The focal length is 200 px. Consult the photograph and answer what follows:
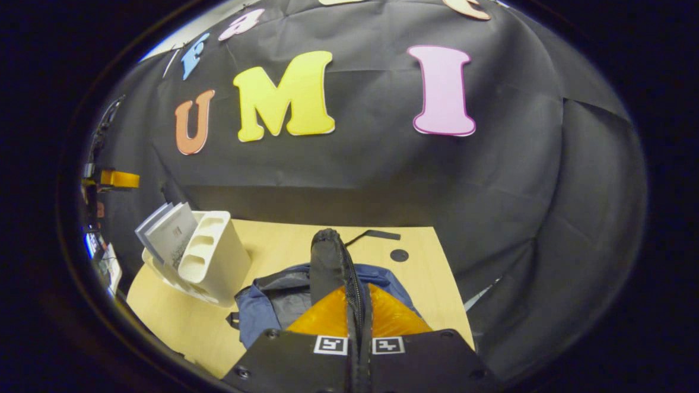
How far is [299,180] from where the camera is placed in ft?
2.056

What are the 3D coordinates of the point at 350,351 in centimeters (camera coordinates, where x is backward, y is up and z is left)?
(-5.5, -7.0, 0.1)

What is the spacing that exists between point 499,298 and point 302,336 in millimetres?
902

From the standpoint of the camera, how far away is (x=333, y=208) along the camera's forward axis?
66.1 centimetres

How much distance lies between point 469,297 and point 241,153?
3.998ft

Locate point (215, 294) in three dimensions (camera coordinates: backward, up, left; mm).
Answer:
(-326, -251, 328)

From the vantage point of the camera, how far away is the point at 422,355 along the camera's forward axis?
0.046 m

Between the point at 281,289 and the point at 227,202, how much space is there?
0.574 metres

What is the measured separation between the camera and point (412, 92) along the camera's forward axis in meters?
0.437

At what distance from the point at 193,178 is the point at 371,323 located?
104.5cm

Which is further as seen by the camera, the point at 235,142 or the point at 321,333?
the point at 235,142

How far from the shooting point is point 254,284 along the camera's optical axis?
0.378 m

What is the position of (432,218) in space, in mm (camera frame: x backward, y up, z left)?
(-605, -76, -274)

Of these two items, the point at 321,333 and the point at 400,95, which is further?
the point at 400,95

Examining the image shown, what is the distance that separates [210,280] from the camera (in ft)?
1.058

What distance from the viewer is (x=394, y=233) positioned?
2.090 feet

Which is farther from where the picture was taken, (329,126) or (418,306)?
(329,126)

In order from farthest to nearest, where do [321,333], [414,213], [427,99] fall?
[414,213] > [427,99] > [321,333]

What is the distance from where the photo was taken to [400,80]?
0.433 m

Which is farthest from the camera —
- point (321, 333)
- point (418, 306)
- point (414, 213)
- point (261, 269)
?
point (414, 213)

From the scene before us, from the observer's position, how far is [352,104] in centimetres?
49.2

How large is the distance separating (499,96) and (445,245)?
60.2 centimetres

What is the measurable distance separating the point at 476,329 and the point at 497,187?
0.759m
